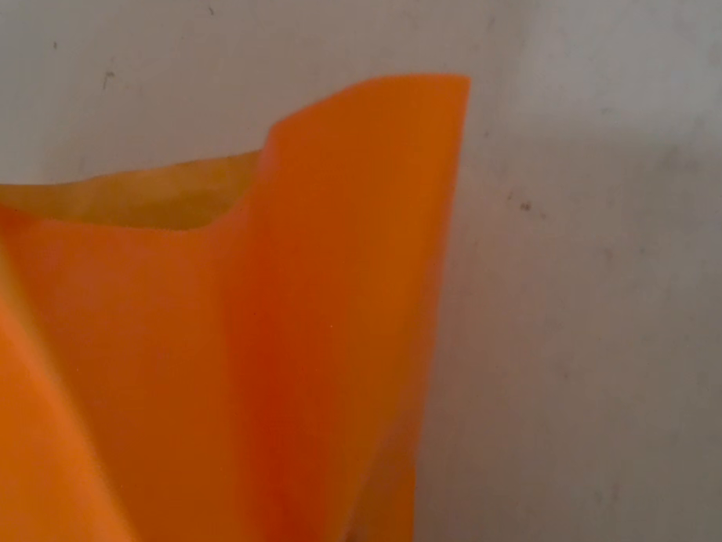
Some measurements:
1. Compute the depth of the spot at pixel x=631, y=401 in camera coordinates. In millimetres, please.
About 97 mm
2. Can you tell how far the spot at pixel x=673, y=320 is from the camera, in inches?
About 3.7 in
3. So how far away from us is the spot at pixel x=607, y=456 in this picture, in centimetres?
About 9.8 cm
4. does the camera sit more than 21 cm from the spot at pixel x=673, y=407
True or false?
False
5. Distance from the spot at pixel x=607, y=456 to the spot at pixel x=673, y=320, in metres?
About 0.026 m
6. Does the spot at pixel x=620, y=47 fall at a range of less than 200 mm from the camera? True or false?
True
